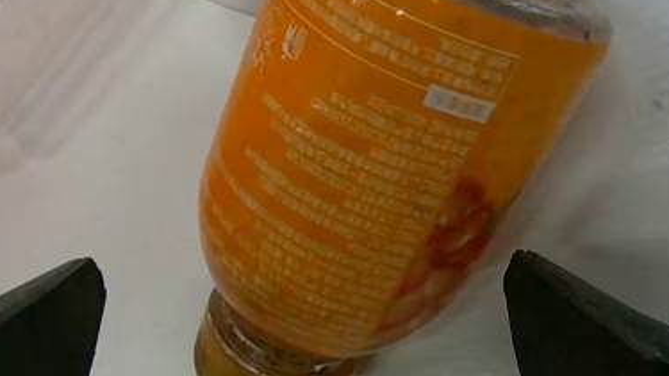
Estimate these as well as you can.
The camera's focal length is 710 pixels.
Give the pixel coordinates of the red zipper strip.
not in the image
